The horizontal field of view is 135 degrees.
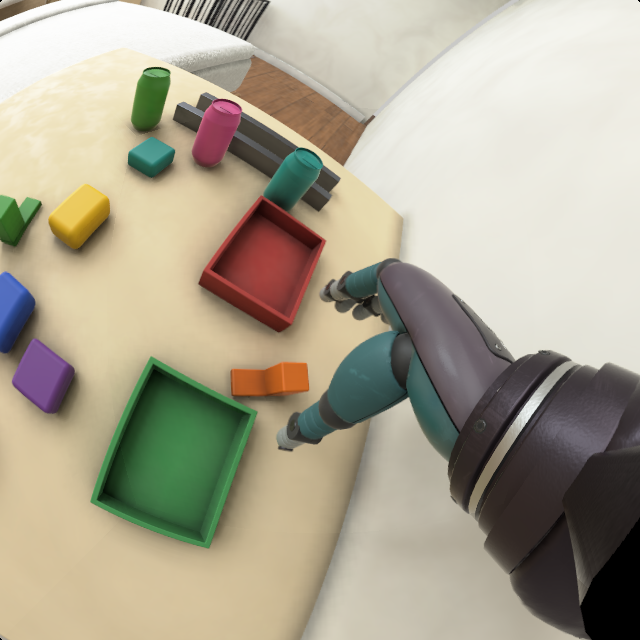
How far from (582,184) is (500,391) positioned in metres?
0.333

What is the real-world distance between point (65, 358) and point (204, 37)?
1569 millimetres

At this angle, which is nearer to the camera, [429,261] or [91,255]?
[91,255]

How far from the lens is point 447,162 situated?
49.4cm

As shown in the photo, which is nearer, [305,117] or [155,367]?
[155,367]

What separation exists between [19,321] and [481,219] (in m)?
0.539

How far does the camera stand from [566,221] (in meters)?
0.192

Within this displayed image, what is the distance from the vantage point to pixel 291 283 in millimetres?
311

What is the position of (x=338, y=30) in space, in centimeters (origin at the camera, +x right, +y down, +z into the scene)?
(19.7, -307.5, 169.7)

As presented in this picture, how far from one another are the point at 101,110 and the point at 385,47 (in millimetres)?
3149

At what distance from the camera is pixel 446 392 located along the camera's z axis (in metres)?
0.072

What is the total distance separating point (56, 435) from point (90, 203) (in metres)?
0.210

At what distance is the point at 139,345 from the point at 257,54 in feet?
12.097

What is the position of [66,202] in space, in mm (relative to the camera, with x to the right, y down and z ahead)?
(-241, -112, 160)

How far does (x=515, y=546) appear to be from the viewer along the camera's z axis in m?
0.033

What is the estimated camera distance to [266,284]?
0.292 metres

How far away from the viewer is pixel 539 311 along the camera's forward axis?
0.634 feet

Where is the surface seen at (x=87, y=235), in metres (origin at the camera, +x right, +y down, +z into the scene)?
(-0.225, -0.082, 0.186)

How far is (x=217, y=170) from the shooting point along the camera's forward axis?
308mm

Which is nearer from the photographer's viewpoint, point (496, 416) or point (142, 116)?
point (496, 416)

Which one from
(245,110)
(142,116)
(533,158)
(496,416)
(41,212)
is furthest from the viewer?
(245,110)

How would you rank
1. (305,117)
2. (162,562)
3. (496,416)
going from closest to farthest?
(496,416) → (162,562) → (305,117)

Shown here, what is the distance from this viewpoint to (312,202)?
37.6 centimetres
